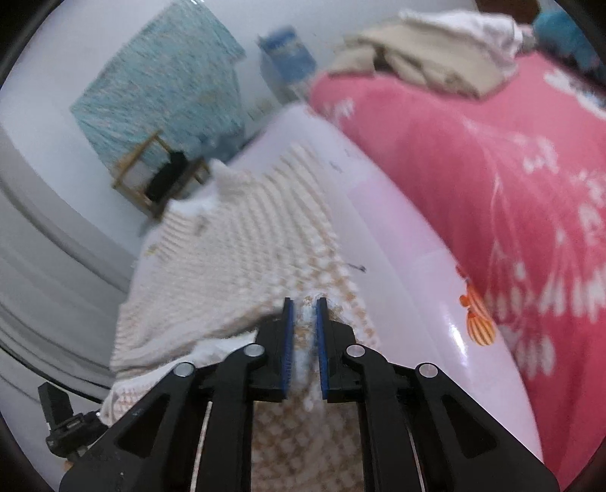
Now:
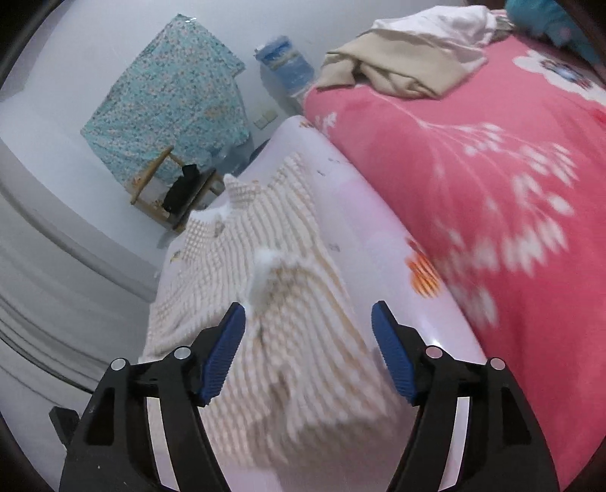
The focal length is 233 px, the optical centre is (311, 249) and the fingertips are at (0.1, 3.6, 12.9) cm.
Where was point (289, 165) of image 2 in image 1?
[296, 153]
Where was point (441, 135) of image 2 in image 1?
[492, 141]
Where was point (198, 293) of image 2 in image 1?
[172, 302]
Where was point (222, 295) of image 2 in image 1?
[202, 310]
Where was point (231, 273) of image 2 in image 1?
[216, 283]
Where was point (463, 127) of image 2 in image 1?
[514, 137]
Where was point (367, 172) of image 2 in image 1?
[395, 172]
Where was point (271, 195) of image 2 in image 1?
[270, 188]
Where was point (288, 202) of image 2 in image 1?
[294, 199]
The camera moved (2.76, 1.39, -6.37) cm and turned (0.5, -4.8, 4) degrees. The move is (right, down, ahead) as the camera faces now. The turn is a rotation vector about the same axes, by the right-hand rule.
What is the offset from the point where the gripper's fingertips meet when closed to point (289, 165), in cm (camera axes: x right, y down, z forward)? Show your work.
In image 1: (296, 153)
Lens distortion: small
With the camera's turn undone = (296, 153) rotated by (-0.5, 4.8, -4) degrees = (309, 156)
Disparity in x = 309 − 289 = 20 px
Pixels from centre = 309 − 311 = -2 px
Depth = (focal length × move right − pixels from centre × move ahead) ÷ disparity = (233 × 2.76 − (-2) × (-6.37)) ÷ 20 = (643.08 − 12.74) ÷ 20 = 630.34 ÷ 20 = 31.5 cm
Right of the camera ≈ -3.1 cm
Down from the camera ≈ -12.0 cm
Offset = (right, down, depth) − fingertips = (-3.1, -12.0, 31.5) − (0.1, 3.6, 12.9) = (-3.2, -15.6, 18.6) cm
Would the fingertips close on that exact spot? no
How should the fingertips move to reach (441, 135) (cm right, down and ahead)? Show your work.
In image 1: (492, 141)
Lens distortion: too large to triangulate
Depth ≈ 18.8 cm
Right of the camera ≈ 13.2 cm
Down from the camera ≈ -11.6 cm
Offset = (right, down, depth) − fingertips = (13.2, -11.6, 18.8) − (0.1, 3.6, 12.9) = (13.1, -15.2, 5.9) cm
Would the fingertips close on that exact spot? no
